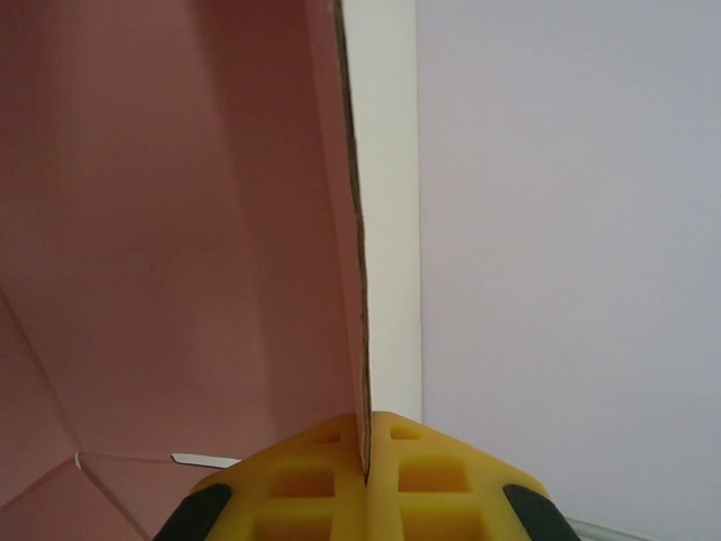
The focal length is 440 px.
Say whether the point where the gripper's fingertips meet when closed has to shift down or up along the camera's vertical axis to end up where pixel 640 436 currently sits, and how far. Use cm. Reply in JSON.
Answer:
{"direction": "down", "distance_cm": 14.7}

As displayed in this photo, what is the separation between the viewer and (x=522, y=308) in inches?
19.09

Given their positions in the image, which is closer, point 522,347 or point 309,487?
point 309,487

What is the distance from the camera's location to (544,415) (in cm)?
51.3

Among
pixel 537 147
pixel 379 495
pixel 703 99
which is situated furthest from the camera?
pixel 537 147

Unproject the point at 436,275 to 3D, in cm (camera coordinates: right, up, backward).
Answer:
(8.7, -0.7, -51.8)

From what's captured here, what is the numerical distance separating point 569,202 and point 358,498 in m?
0.437

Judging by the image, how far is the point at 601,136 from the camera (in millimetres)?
405

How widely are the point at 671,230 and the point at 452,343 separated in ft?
0.833

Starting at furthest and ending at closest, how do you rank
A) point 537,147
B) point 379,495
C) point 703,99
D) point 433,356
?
point 433,356
point 537,147
point 703,99
point 379,495

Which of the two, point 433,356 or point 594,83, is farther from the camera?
point 433,356

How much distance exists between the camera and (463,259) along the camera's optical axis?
0.499 meters

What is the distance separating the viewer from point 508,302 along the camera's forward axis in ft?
1.606

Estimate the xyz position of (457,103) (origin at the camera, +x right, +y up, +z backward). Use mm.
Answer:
(98, 171, -451)

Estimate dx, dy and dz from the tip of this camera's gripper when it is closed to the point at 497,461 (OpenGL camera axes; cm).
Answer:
(2.1, 0.5, 2.4)

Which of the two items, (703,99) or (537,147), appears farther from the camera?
(537,147)

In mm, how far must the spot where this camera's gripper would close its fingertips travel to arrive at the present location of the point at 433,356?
472

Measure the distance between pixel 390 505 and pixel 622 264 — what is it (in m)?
0.448

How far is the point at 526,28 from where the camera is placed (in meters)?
0.404

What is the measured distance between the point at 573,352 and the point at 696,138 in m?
0.234

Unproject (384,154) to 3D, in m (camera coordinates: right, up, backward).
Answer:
(0.019, 0.102, -0.390)

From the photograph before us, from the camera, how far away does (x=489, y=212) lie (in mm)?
470

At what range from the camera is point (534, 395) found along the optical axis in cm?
51.0

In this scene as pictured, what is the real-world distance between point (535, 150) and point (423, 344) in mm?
262

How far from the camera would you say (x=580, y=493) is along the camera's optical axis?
1.733ft

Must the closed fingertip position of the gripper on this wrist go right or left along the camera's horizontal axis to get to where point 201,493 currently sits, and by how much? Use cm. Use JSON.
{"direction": "left", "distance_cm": 2.4}

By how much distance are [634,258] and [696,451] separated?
220 mm
